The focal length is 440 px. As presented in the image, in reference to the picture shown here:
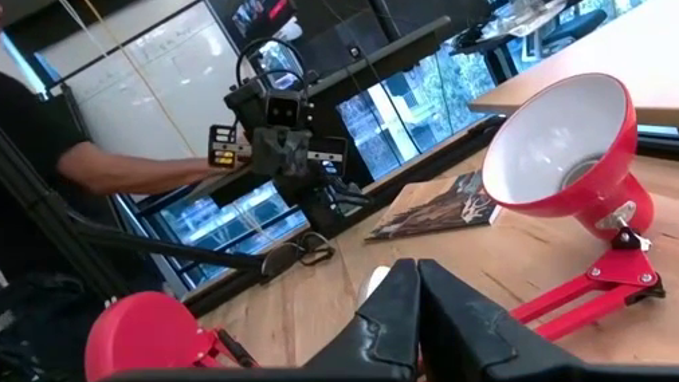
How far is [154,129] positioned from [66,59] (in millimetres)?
809

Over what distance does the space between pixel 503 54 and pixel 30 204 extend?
2.10m

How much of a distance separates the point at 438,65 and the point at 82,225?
2712mm

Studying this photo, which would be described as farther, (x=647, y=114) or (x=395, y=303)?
(x=647, y=114)

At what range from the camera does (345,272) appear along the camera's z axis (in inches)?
23.97

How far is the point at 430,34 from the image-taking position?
41.92 inches

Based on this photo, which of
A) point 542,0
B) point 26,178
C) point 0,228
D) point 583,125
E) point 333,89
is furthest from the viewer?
point 542,0

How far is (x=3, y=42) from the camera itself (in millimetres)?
2994

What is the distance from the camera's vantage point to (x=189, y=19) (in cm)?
273.4

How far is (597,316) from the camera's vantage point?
278mm

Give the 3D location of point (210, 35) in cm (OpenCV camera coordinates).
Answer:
(-78.2, -94.9, 275.7)

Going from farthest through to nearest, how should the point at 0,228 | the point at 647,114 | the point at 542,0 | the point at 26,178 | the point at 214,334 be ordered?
the point at 542,0, the point at 0,228, the point at 26,178, the point at 647,114, the point at 214,334

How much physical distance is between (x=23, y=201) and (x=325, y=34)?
250.4 cm

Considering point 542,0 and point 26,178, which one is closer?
point 26,178

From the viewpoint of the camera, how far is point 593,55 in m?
0.88

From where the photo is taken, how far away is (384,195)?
2.562 ft

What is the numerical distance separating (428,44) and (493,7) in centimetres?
256.7

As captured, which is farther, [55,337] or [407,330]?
[55,337]

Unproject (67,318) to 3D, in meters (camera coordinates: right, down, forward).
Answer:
(-0.502, 0.237, 0.843)

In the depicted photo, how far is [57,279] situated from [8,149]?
270 mm

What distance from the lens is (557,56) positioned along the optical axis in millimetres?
1043

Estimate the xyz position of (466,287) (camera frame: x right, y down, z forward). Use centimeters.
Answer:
(2.5, 1.9, 8.5)

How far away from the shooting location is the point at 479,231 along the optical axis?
19.94 inches
